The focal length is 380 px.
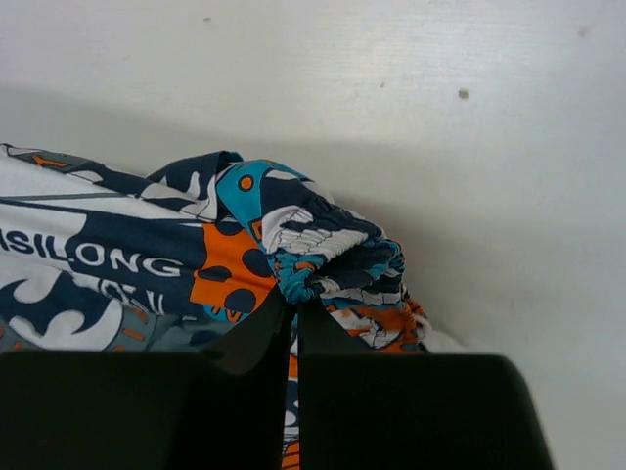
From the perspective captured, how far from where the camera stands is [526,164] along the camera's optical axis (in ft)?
0.799

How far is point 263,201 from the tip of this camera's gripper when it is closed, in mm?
35

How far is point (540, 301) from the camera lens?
261 mm

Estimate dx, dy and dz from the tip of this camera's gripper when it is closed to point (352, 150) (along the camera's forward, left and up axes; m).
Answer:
(0.128, -0.035, 0.082)

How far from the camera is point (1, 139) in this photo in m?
0.386

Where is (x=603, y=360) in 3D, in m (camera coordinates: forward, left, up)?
(0.256, -0.197, -0.081)

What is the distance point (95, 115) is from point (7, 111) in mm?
111

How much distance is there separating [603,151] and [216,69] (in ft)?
0.888

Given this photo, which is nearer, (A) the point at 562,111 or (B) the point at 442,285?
(A) the point at 562,111

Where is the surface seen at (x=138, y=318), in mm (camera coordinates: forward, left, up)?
(223, 103, -46)

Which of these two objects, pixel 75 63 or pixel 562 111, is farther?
pixel 75 63

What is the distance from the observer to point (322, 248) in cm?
13.8

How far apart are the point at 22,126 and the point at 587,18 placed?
470 millimetres

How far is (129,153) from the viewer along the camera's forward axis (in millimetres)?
340

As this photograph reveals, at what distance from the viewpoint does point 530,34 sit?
0.227 m

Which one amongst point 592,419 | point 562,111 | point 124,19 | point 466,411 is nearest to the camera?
point 466,411

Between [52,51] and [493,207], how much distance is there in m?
0.394

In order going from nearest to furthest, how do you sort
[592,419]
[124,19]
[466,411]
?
1. [466,411]
2. [592,419]
3. [124,19]

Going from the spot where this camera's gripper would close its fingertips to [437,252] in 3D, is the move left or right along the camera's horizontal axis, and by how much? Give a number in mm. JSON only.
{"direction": "right", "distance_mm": 96}

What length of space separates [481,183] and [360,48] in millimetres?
123

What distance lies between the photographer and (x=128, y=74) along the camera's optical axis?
0.321m

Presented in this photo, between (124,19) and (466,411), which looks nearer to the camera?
(466,411)

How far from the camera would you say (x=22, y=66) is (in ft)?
1.161

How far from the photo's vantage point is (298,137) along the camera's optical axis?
0.943 feet

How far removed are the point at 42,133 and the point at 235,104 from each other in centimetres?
21.3

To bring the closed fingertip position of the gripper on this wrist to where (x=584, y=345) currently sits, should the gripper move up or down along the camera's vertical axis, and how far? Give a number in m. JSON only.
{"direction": "down", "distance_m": 0.054}

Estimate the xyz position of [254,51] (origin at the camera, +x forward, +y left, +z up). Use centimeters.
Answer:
(28.3, 4.3, 14.1)
